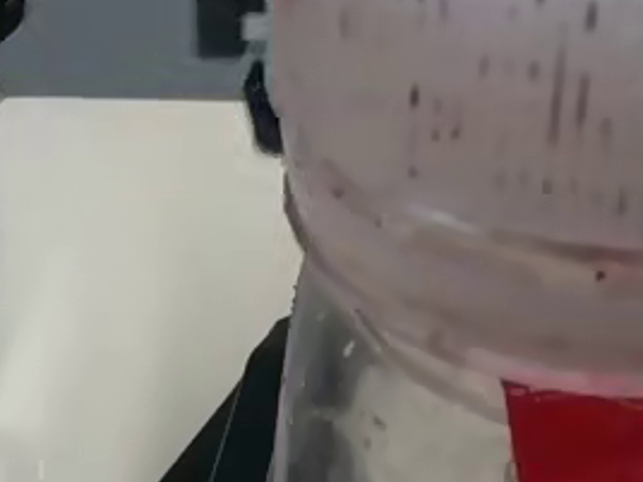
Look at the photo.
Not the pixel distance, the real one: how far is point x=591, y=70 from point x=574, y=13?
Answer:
4 mm
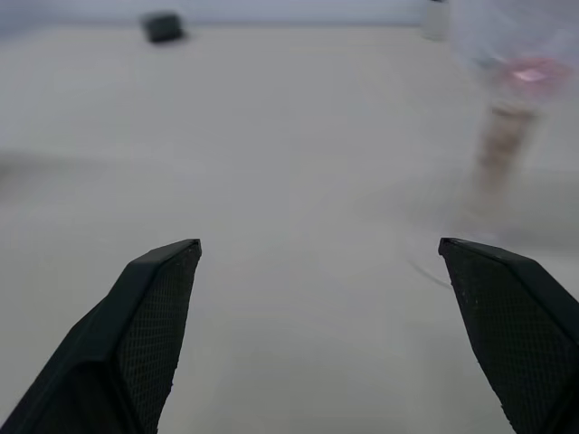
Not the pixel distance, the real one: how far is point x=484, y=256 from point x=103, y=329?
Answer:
81 mm
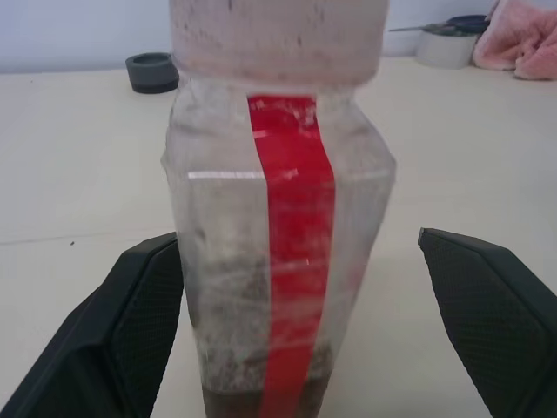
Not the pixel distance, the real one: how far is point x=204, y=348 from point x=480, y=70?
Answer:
652 mm
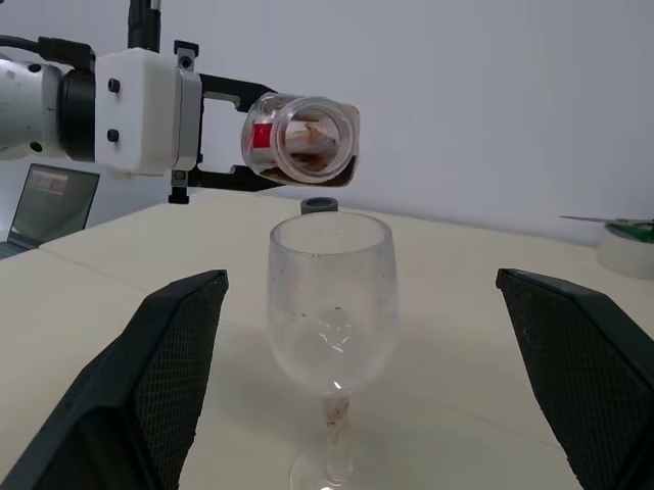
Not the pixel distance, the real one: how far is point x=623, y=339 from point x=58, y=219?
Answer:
1054 mm
